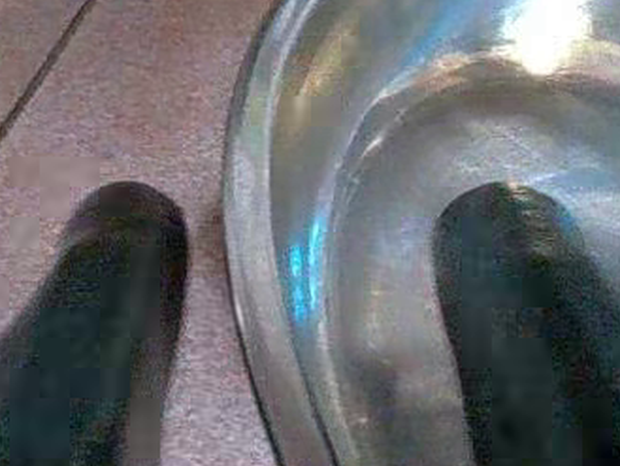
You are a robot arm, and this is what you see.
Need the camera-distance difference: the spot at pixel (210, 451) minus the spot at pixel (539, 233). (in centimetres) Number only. 2.1
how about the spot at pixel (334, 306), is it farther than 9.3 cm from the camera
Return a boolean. true
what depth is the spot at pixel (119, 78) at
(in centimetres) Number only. 14.0
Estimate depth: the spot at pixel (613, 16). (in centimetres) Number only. 17.8
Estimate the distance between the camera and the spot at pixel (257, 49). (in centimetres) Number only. 11.7
